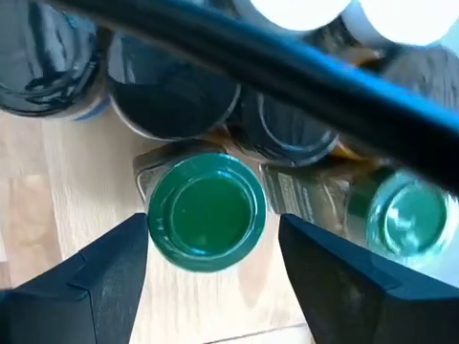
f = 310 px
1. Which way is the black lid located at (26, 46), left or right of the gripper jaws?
Left.
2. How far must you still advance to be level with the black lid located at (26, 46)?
0.8 centimetres.
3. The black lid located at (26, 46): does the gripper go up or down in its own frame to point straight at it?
Up.
